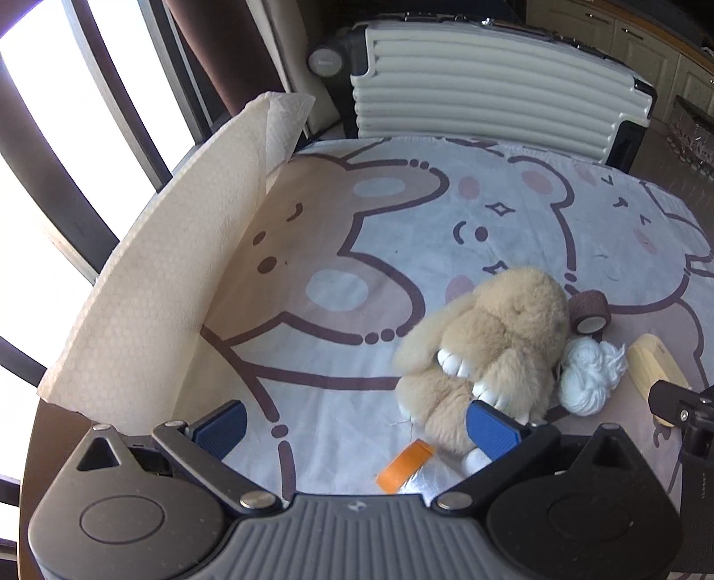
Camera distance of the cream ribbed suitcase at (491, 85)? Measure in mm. That's 346 mm.
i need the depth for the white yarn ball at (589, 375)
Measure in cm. Estimated at 21.2 cm.
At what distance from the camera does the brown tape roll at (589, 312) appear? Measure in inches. It's roughly 9.4 in from the lens.
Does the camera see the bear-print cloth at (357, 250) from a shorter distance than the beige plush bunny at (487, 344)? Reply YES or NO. NO
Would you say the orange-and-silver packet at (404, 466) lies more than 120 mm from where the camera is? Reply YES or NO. YES
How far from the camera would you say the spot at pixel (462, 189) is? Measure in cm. 38.2 cm from the camera.
